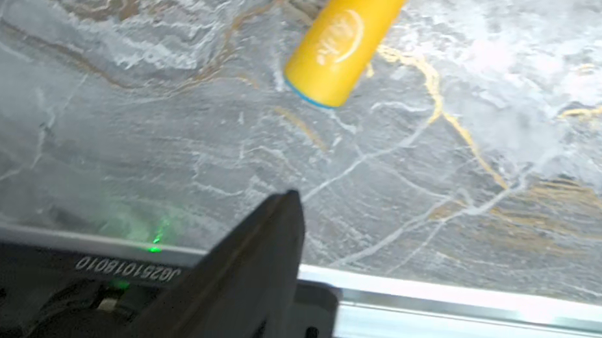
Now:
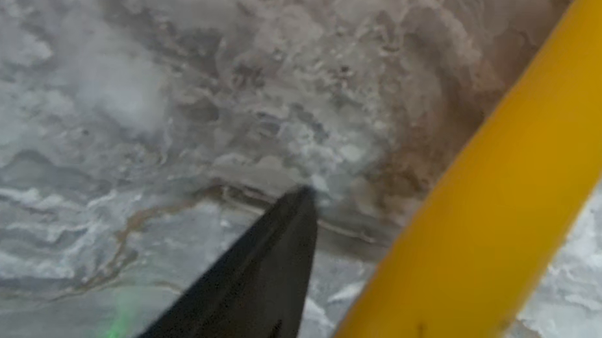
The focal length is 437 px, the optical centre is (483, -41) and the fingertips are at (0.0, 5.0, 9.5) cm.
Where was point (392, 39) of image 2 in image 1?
out of view
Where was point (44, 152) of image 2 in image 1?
out of view
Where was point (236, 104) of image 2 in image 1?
out of view
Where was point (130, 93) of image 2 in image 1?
out of view
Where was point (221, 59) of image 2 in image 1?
out of view
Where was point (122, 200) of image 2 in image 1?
[234, 5]
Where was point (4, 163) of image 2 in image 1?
out of view
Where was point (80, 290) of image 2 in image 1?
[196, 81]
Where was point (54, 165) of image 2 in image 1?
out of view
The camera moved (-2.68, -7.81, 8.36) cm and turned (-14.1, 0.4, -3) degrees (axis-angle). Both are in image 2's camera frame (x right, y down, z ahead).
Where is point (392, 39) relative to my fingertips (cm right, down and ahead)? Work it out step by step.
In image 1: out of view, so can't triangulate
Depth by eye ≈ 7.6 cm
Right of the camera = (x - centre x) * depth / focal length = (392 - 483) * 7.6 / 437 = -1.6 cm
Down from the camera = (y - centre y) * depth / focal length = (39 - (-41)) * 7.6 / 437 = 1.4 cm
From the fingertips = (right, down, depth) - fingertips = (-1.6, 1.4, 7.6) - (0.0, 5.0, 9.5) = (-1.6, -3.6, -1.9) cm
Between the fingers? no
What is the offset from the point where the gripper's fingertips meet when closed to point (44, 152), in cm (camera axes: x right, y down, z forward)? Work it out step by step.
In image 1: out of view, so can't triangulate
Depth by eye ≈ 8.3 cm
Right of the camera ≈ -8.3 cm
Down from the camera ≈ 3.4 cm
From the fingertips = (right, down, depth) - fingertips = (-8.3, 3.4, 8.3) - (0.0, 5.0, 9.5) = (-8.3, -1.6, -1.2) cm
Between the fingers? no
